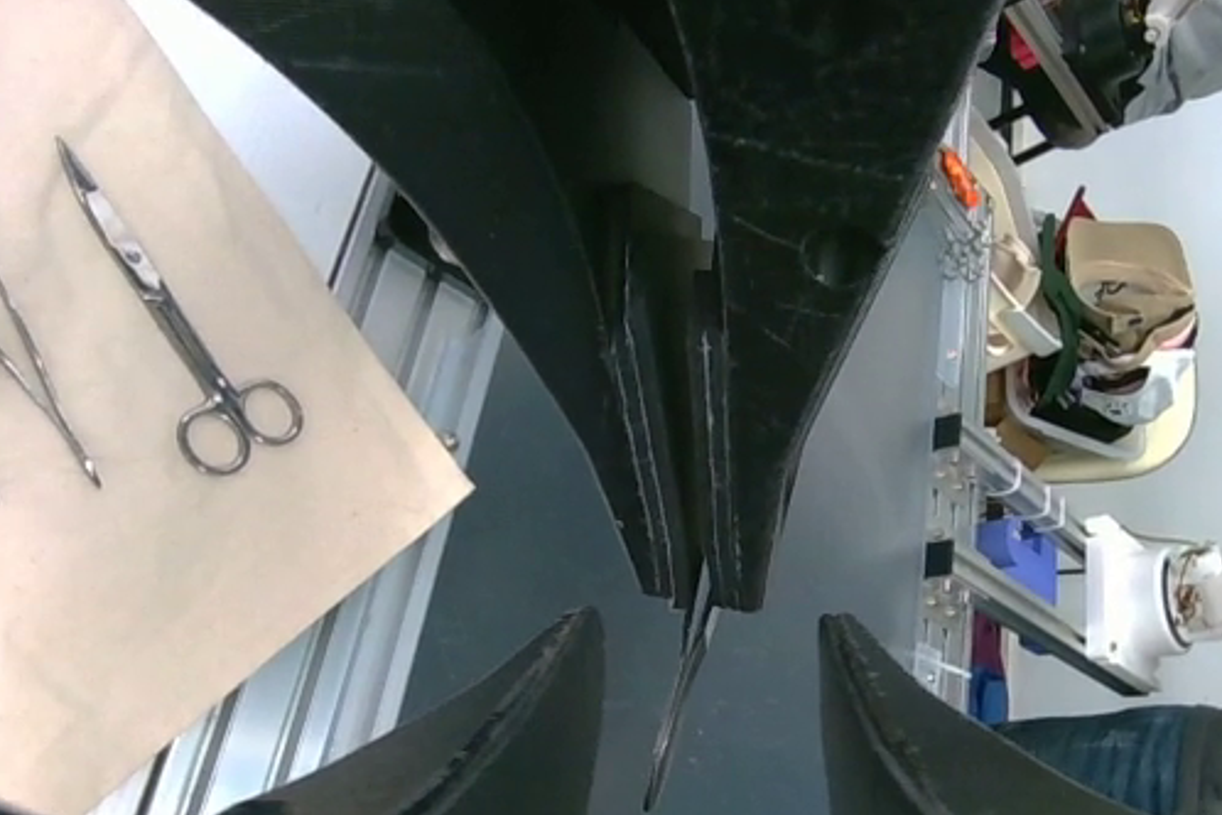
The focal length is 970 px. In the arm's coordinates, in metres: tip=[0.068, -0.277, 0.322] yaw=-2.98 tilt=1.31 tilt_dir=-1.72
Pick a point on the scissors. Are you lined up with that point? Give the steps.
Scissors: pixel (229, 401)
Spot straight below the gripper: (111, 714)
Error right in the picture ≈ 0.020 m
Error up in the picture ≈ 0.127 m
Picture right, in the arm's axes = (cos(yaw), sin(yaw)) = (cos(-2.98), sin(-2.98)) = (-0.987, -0.161)
Picture up, in the arm's axes = (-sin(yaw), cos(yaw)) = (0.161, -0.987)
Move = error right · picture right + error up · picture up = 0.020 · (-0.987, -0.161) + 0.127 · (0.161, -0.987) = (0.001, -0.129) m
Target = tip + move = (0.068, -0.277) + (0.001, -0.129) = (0.069, -0.406) m
Distance to move = √(0.001² + (-0.129)²) = 0.129 m
Lined up (within 0.02 m)? 0.129 ≥ 0.02, so no
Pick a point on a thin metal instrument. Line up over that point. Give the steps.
Thin metal instrument: pixel (45, 393)
Spot straight below the gripper: (111, 714)
Error right in the picture ≈ -0.041 m
Error up in the picture ≈ 0.111 m
Picture right, in the arm's axes = (cos(yaw), sin(yaw)) = (cos(-2.98), sin(-2.98)) = (-0.987, -0.161)
Picture up, in the arm's axes = (-sin(yaw), cos(yaw)) = (0.161, -0.987)
Move = error right · picture right + error up · picture up = -0.041 · (-0.987, -0.161) + 0.111 · (0.161, -0.987) = (0.058, -0.103) m
Target = tip + move = (0.068, -0.277) + (0.058, -0.103) = (0.126, -0.380) m
Distance to move = √(0.058² + (-0.103)²) = 0.118 m
Lined up before moving (within 0.02 m)? 0.118 ≥ 0.02, so no
